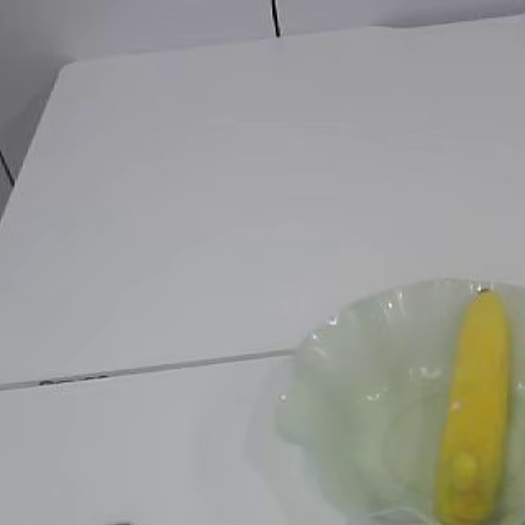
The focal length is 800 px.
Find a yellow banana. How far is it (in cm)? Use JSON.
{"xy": [468, 476], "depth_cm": 40.2}
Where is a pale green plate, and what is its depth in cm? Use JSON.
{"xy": [363, 402], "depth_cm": 54.8}
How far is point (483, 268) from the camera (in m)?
0.66
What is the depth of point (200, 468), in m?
0.53
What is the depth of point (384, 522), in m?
0.49
